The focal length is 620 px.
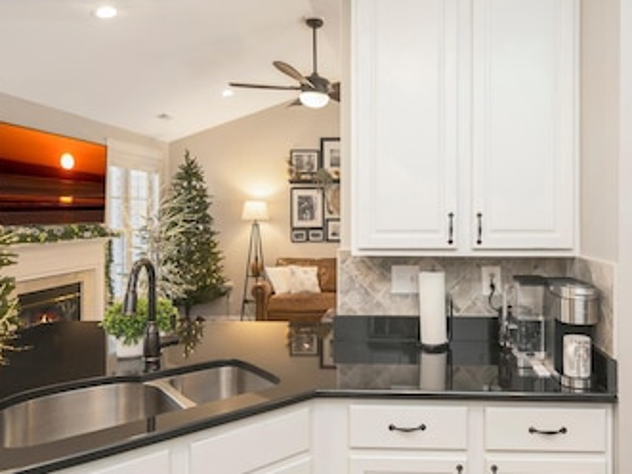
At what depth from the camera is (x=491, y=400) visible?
188 cm

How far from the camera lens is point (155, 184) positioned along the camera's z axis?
8.63 metres

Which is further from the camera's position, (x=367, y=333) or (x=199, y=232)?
(x=199, y=232)

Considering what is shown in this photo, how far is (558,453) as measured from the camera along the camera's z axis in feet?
6.06

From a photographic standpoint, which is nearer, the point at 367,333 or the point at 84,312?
the point at 367,333

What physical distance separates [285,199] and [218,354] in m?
6.63

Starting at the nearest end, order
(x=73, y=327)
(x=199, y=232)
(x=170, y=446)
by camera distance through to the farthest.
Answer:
(x=170, y=446)
(x=73, y=327)
(x=199, y=232)

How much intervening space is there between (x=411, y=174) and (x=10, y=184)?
428 cm

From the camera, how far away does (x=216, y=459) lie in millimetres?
1708

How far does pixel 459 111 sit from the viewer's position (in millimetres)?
2295

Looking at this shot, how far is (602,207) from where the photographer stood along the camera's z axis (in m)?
1.97

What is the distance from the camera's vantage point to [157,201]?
8.63m

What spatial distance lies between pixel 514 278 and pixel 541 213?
1.41 feet

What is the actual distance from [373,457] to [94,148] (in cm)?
572

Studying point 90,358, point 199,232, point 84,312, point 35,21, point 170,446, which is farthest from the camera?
point 199,232

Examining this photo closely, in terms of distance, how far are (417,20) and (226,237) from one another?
22.9 ft

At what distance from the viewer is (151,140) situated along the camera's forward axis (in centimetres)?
853

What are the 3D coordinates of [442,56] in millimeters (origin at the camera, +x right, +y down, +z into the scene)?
(476, -670, 2314)

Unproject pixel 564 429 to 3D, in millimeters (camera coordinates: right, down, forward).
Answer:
(778, 602, 1839)

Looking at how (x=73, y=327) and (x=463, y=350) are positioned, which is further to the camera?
(x=73, y=327)

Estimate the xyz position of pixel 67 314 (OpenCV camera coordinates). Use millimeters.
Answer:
(-2387, 770, 6375)

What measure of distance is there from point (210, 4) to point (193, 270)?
4.25 meters

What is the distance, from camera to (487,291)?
261 cm
